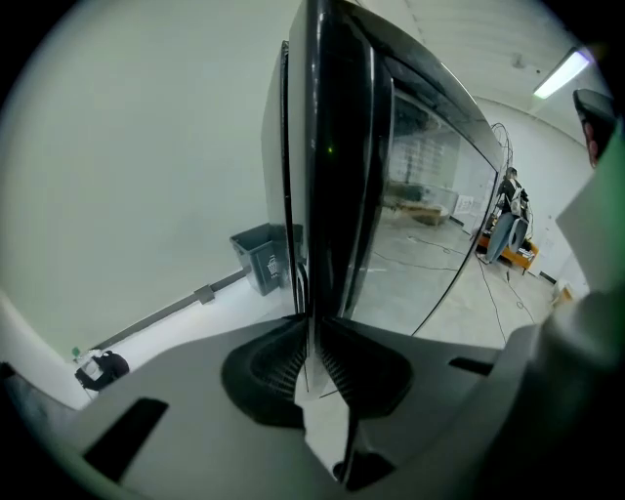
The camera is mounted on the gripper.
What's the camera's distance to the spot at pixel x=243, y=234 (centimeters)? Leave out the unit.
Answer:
63.9
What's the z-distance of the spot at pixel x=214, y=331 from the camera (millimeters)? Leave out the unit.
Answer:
514
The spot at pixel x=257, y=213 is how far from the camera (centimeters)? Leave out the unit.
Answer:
66.3
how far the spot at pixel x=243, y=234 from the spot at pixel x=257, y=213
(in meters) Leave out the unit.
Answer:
0.120
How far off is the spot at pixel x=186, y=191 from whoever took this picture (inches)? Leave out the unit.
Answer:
15.3
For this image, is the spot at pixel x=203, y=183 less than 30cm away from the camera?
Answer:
nope
